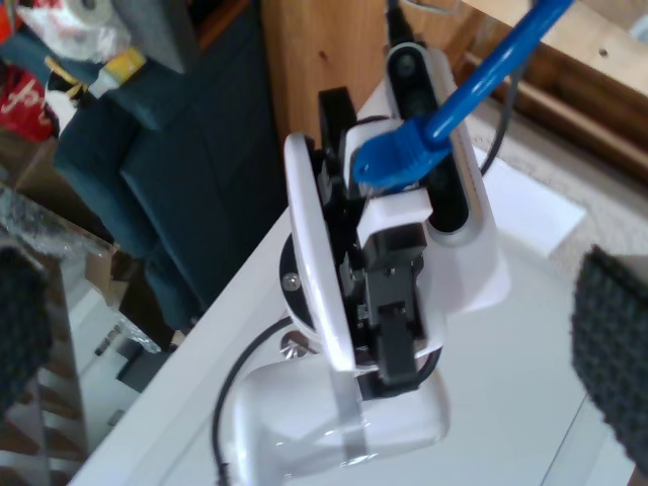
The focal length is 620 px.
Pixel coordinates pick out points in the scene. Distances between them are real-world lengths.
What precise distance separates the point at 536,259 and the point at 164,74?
1.197 m

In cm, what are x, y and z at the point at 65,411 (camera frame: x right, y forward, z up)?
(-174.7, 408.2, -112.2)

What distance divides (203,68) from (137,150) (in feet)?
1.087

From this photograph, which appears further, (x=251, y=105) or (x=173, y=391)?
(x=251, y=105)

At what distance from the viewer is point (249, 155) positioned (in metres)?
2.487

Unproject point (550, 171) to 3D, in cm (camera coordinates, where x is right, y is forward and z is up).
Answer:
(46.6, 131.9, 14.7)

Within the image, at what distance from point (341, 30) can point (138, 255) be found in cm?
109.1

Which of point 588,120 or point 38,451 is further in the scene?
point 38,451

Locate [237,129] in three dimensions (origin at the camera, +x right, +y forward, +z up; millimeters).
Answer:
(-350, 2304, 417)

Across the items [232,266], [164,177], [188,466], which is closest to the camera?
[188,466]

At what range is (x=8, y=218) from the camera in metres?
2.918

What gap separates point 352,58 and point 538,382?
1274 millimetres

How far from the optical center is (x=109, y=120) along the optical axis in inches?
72.63

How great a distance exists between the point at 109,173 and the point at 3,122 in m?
1.366

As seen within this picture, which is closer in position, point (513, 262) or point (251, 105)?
point (513, 262)

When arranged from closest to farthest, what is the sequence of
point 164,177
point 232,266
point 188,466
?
point 188,466
point 164,177
point 232,266

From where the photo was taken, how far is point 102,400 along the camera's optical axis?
17.081 ft

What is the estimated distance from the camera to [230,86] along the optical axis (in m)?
2.134

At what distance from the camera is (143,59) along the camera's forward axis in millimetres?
1875

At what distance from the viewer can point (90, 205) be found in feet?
6.368

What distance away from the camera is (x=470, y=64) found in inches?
58.22

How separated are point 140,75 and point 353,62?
2.298ft

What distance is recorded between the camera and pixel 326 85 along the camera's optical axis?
228.8 centimetres
